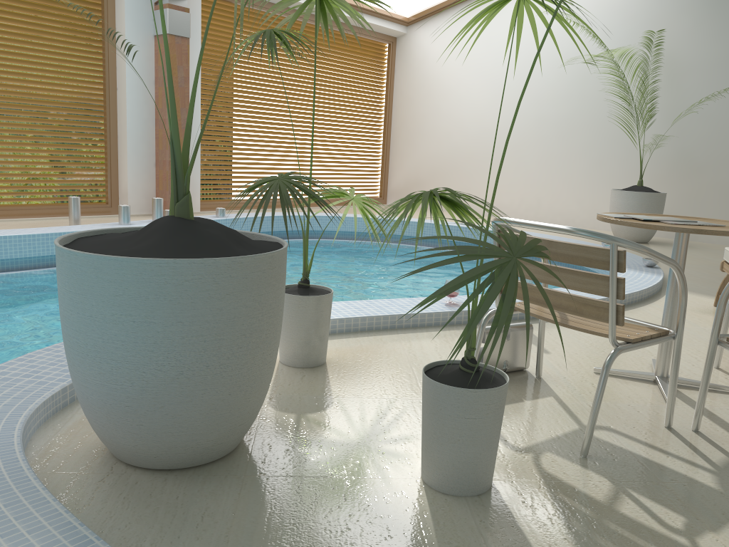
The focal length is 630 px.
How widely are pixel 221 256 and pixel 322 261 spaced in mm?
5224

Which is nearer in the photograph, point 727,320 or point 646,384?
point 646,384

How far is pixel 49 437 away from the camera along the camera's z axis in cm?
198

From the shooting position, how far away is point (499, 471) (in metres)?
1.92

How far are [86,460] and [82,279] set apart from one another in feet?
1.94

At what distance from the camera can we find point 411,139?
11428mm

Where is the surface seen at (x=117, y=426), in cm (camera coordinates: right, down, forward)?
(-67, 42, 172)

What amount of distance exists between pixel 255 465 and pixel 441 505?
56 centimetres

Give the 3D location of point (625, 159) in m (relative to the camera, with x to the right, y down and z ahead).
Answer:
(3.72, -1.62, 9.01)

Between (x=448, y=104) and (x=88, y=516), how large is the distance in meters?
10.1

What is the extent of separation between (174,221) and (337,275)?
4.35 meters

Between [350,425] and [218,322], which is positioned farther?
[350,425]

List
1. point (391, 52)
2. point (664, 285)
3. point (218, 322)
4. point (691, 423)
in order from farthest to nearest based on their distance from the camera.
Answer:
point (391, 52)
point (664, 285)
point (691, 423)
point (218, 322)

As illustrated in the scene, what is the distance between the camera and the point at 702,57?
8.24m

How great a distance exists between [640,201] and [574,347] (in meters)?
5.23

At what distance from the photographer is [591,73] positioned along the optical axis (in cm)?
920

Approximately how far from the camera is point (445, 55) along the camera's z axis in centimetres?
1077

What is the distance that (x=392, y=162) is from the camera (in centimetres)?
1176

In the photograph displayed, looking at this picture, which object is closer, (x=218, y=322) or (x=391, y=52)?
(x=218, y=322)

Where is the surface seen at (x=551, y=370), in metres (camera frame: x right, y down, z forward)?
(0.86, 0.44, 2.89)

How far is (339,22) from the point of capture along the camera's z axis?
3.03 meters

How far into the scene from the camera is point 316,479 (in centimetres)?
182

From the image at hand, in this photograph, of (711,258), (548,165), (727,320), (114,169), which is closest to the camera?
(727,320)
